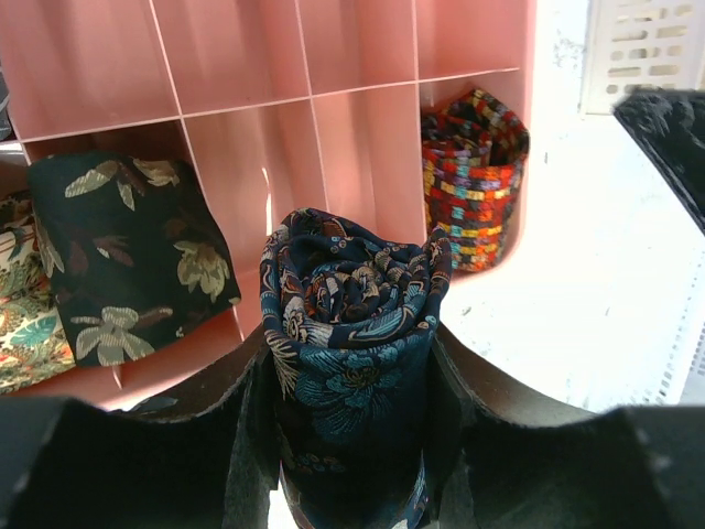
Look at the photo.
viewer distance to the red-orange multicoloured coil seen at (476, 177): 21.9 centimeters
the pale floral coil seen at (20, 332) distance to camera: 16.4 centimeters
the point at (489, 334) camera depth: 42.2 centimeters
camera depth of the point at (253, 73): 24.7 centimeters
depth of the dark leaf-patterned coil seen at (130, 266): 15.9 centimeters
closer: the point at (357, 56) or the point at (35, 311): the point at (35, 311)
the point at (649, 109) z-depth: 16.9 centimeters
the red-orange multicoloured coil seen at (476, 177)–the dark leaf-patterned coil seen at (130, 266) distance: 16.3 centimeters
